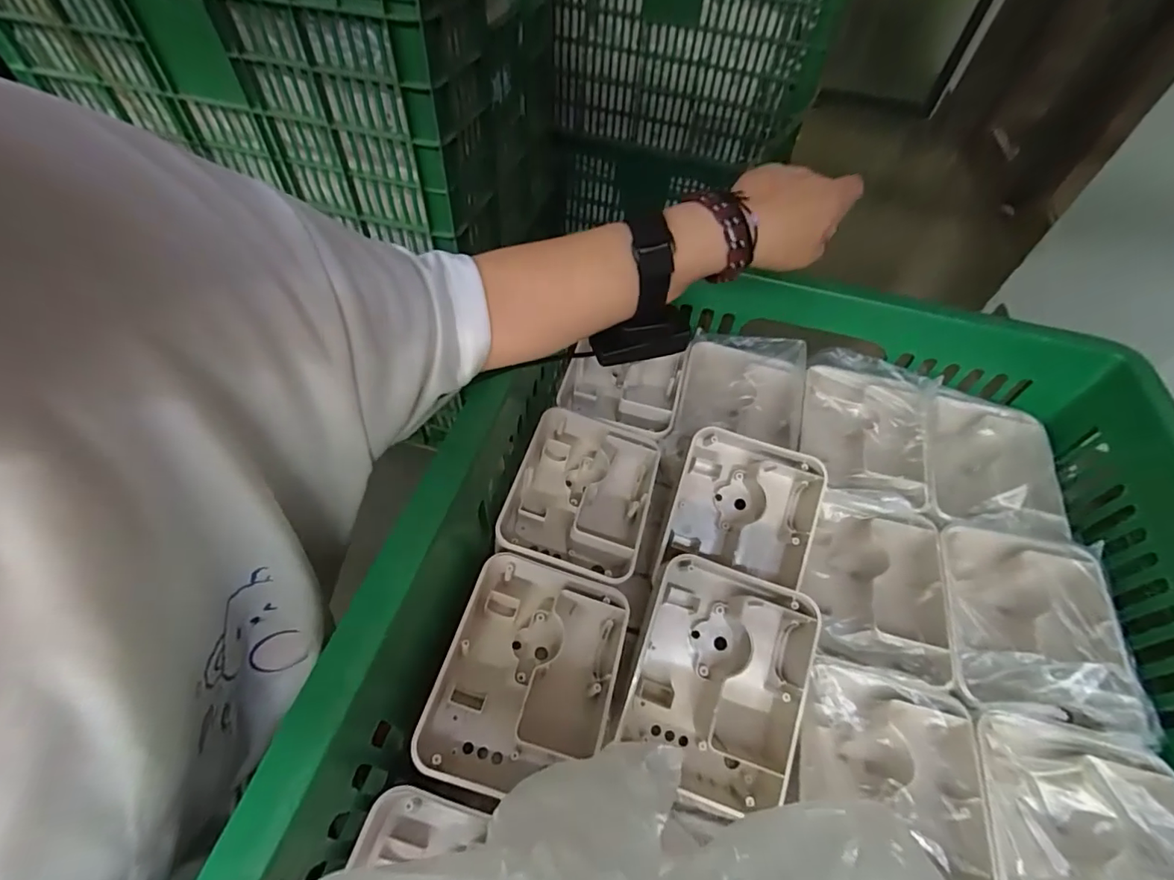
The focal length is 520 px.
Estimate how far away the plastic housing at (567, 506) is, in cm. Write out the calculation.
Endpoints: (604, 425), (559, 565)
Actual size ≈ 11.2 cm
Size in pixels = √((604 − 559)² + (565 − 425)²) = 147 px
Distance = focal length × actual size / size in pixels = 520 × 11.2 / 147 = 39.6 cm
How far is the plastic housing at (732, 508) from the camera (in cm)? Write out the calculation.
Endpoints: (762, 441), (729, 567)
Actual size ≈ 10.2 cm
Size in pixels = √((762 − 729)² + (567 − 441)²) = 130 px
Distance = focal length × actual size / size in pixels = 520 × 10.2 / 130 = 40.8 cm
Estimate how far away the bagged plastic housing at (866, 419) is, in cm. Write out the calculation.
Endpoints: (813, 356), (923, 508)
Actual size ≈ 16.0 cm
Size in pixels = √((923 − 813)² + (508 − 356)²) = 188 px
Distance = focal length × actual size / size in pixels = 520 × 16.0 / 188 = 44.3 cm
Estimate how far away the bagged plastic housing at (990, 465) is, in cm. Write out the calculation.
Endpoints: (938, 389), (1069, 540)
Actual size ≈ 16.7 cm
Size in pixels = √((1069 − 938)² + (540 − 389)²) = 200 px
Distance = focal length × actual size / size in pixels = 520 × 16.7 / 200 = 43.4 cm
